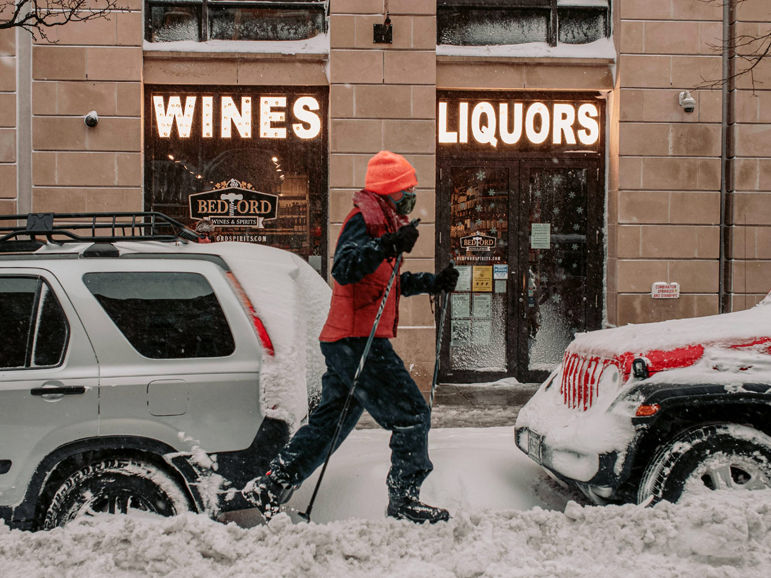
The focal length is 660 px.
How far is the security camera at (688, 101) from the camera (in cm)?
816.4
